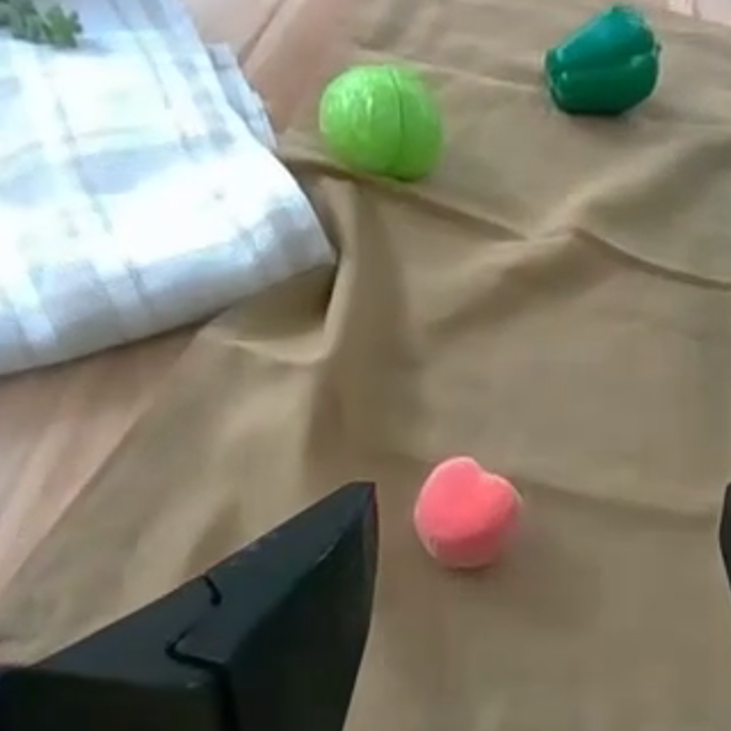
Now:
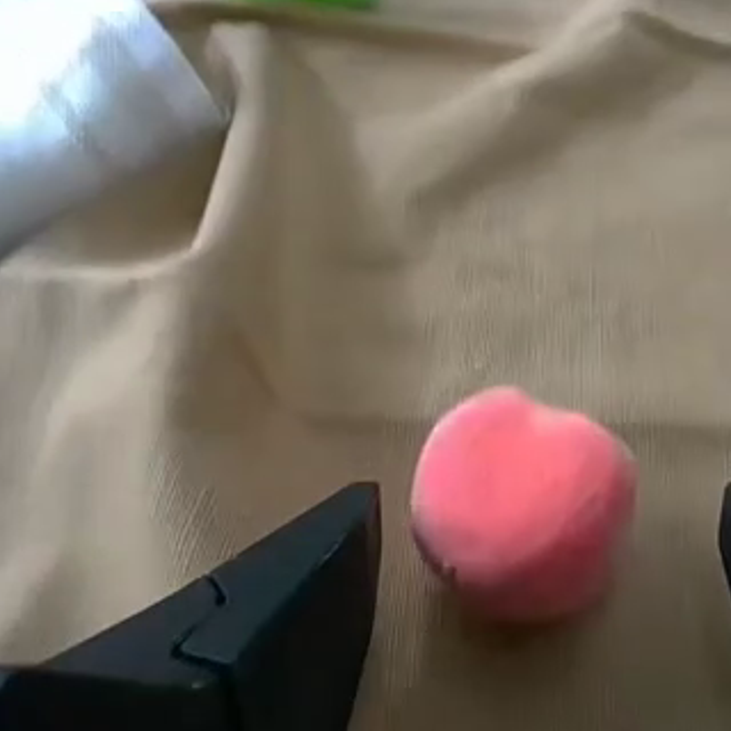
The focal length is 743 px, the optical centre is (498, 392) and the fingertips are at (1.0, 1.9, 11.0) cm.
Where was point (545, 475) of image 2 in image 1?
[479, 503]
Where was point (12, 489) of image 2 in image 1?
[202, 458]
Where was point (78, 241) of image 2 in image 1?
[249, 322]
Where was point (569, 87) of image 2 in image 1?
[533, 273]
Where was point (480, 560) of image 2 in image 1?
[446, 535]
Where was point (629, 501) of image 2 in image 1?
[516, 518]
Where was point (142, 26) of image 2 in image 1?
[299, 202]
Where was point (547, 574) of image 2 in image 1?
[474, 545]
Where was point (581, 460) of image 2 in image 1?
[497, 498]
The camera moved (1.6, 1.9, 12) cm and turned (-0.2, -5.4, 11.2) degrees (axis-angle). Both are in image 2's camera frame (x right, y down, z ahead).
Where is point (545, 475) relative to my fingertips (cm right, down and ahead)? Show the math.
In image 1: (479, 503)
Lens distortion: small, but the shift is too small to rely on once the turn is undone
Depth by eye ≈ 9.8 cm
Right of the camera = (x - centre x) · depth / focal length = (545 - 498) · 9.8 / 743 = 0.6 cm
Down from the camera = (y - centre y) · depth / focal length = (475 - 392) · 9.8 / 743 = 1.1 cm
From the fingertips = (right, down, depth) - fingertips = (0.6, 1.1, 9.8) - (1.0, 1.9, 11.0) = (-0.4, -0.8, -1.2) cm
Would closing now pinch that exact spot? maybe
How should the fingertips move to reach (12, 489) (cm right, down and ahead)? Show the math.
In image 1: (202, 458)
Lens distortion: small
Corrected for the turn = (202, 458) rotated by (0.2, 5.4, -11.2) degrees = (297, 501)
Shift in x = 297 - 12 = 285 px
Pixels from centre = 297 - 498 = -201 px
Depth = (focal length · move right - pixels from centre · move ahead) / shift = (743 · 1.6 - (-201) · 12) / 285 = (1188.8 - (-2412)) / 285 = 3600.8 / 285 = 12.6 cm
Right of the camera = (x - centre x) · depth / focal length = (12 - 498) · 12.6 / 743 = -8.2 cm
Down from the camera = (y - centre y) · depth / focal length = (489 - 392) · 12.6 / 743 = 1.6 cm
From the fingertips = (right, down, depth) - fingertips = (-8.2, 1.6, 12.6) - (1.0, 1.9, 11.0) = (-9.2, -0.3, 1.6) cm
Would closing now pinch that exact spot? no
